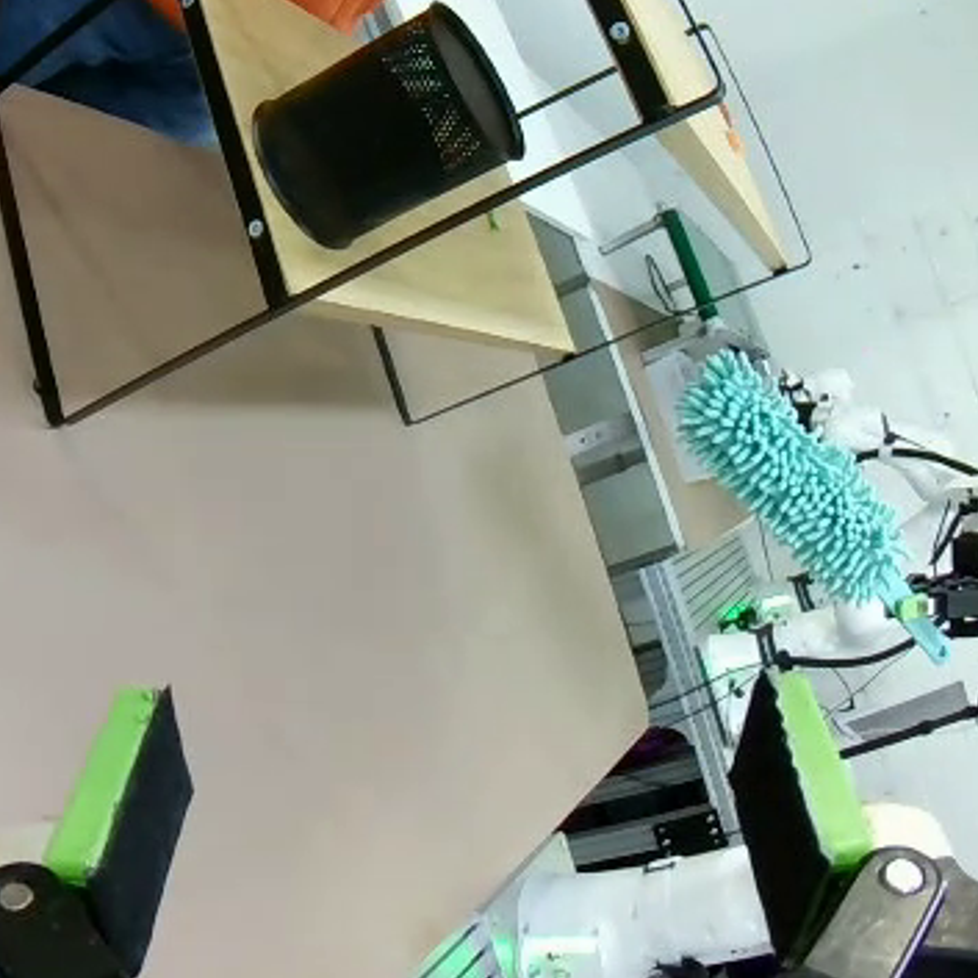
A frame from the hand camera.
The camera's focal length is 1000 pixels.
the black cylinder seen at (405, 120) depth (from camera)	40.0 centimetres
